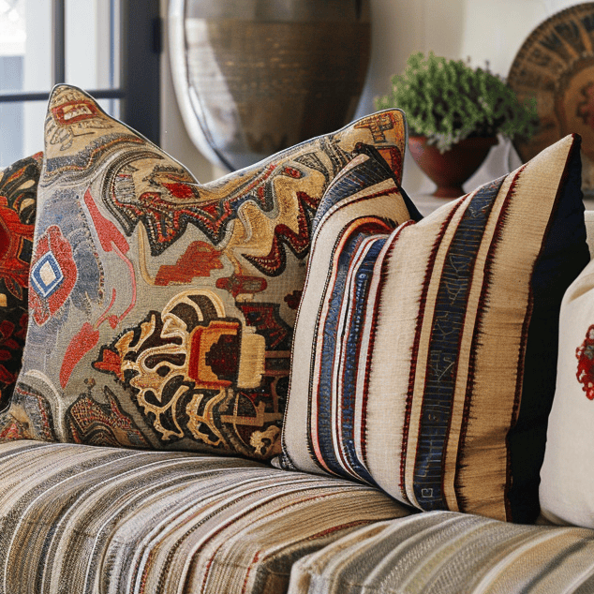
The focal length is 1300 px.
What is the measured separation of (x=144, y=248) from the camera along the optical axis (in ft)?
5.33

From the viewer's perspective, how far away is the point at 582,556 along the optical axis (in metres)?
1.19

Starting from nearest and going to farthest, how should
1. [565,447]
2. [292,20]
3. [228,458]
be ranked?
[565,447] → [228,458] → [292,20]

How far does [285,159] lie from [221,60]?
1860 millimetres

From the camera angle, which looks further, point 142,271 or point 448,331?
point 142,271

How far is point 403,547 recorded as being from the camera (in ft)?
4.02

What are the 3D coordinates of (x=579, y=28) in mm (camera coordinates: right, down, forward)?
(726, -691, 3375)

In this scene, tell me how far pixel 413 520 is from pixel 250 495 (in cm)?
18

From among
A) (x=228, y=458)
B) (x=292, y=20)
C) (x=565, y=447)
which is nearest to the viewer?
(x=565, y=447)

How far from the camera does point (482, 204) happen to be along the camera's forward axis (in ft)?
4.59

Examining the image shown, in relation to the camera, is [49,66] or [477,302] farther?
[49,66]

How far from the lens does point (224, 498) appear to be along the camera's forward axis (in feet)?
4.46

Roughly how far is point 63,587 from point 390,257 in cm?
48

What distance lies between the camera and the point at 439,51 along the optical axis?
3.69 meters

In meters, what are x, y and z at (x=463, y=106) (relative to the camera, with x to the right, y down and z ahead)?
(0.41, -0.48, 3.26)

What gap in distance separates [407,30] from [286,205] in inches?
87.9

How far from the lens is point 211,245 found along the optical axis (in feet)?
5.29

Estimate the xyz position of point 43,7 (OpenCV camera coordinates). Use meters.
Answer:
(-0.72, -0.82, 3.64)

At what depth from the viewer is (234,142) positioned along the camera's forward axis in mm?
3541

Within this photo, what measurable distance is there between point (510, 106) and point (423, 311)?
2.05 metres

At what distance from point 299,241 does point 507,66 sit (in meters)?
2.13

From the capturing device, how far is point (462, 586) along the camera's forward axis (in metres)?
1.15

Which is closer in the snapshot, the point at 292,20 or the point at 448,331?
the point at 448,331
